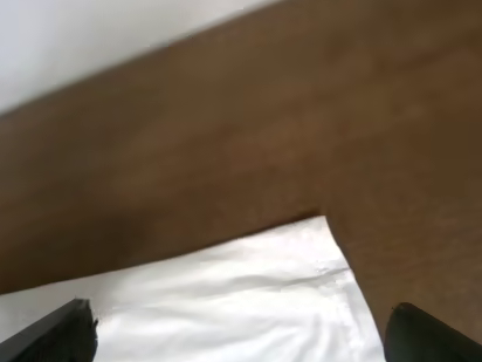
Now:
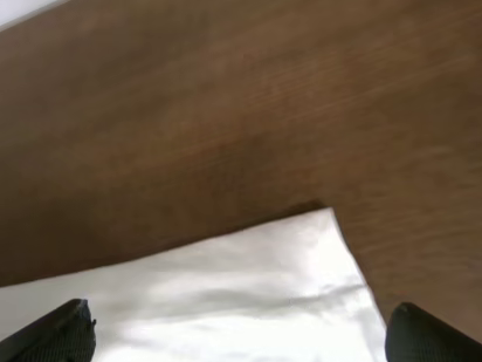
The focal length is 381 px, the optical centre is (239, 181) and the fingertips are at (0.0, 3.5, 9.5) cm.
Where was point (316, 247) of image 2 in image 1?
[314, 242]
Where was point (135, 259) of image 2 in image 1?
[173, 256]
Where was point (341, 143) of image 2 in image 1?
[331, 169]
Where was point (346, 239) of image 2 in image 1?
[335, 237]
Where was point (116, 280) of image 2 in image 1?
[153, 273]
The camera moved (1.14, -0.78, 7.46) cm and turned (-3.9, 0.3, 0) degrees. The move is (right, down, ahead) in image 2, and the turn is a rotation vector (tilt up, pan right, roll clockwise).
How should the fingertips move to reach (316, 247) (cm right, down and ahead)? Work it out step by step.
Same point in image 1: (314, 242)
Lens distortion: small
Corrected for the turn = (314, 242) rotated by (3.9, -0.3, 0) degrees = (311, 216)
Disparity in y = 216 − 247 = -31 px
Pixels from centre = 216 − 181 = 35 px
Depth = (focal length × move down − pixels from centre × move ahead) / disparity = (381 × (-0.78) − 35 × 7.46) / (-31) = (-297.18 − 261.1) / (-31) = -558.28 / (-31) = 18.0 cm
Right of the camera = (x − centre x) × depth / focal length = (316 − 239) × 18.0 / 381 = 3.6 cm
Down from the camera = (y − centre y) × depth / focal length = (247 − 181) × 18.0 / 381 = 3.1 cm
Offset = (right, down, depth) − fingertips = (3.6, 3.1, 18.0) − (0.0, 3.5, 9.5) = (3.6, -0.4, 8.5) cm
Is that point where the fingertips would close? no
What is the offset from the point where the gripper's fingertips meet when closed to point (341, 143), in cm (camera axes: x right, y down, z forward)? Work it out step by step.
Same point in image 1: (331, 169)
Lens distortion: small
Corrected for the turn = (331, 169) rotated by (3.9, -0.3, 0) degrees = (329, 143)
Disparity in x = 329 − 341 = -12 px
Pixels from centre = 329 − 239 = 90 px
Depth = (focal length × move right − pixels from centre × move ahead) / disparity = (381 × 1.14 − 90 × 7.46) / (-12) = (434.34 − 671.4) / (-12) = -237.06 / (-12) = 19.8 cm
Right of the camera = (x − centre x) × depth / focal length = (341 − 239) × 19.8 / 381 = 5.3 cm
Down from the camera = (y − centre y) × depth / focal length = (143 − 181) × 19.8 / 381 = -2.0 cm
Offset = (right, down, depth) − fingertips = (5.3, -2.0, 19.8) − (0.0, 3.5, 9.5) = (5.3, -5.5, 10.3) cm
Is that point where the fingertips would close? no
